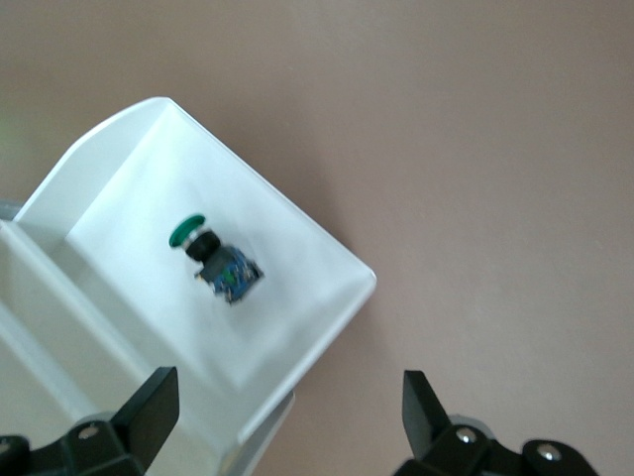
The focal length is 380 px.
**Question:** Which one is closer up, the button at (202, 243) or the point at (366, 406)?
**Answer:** The button at (202, 243) is closest.

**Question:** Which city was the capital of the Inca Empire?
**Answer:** The capital of the Inca Empire was Cusco.

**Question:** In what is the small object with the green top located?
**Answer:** In the white container.

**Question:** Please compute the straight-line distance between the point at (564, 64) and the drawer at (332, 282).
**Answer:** 0.313 m or so.

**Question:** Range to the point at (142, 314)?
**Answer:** Depth: 0.357 m.

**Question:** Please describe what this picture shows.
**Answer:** A small component with a round green cap, a black collar and a blue body lies in a white open container on a plain brownish surface, with two black gripper fingers visible at the bottom.

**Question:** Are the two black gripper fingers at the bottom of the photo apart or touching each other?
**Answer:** They are apart.

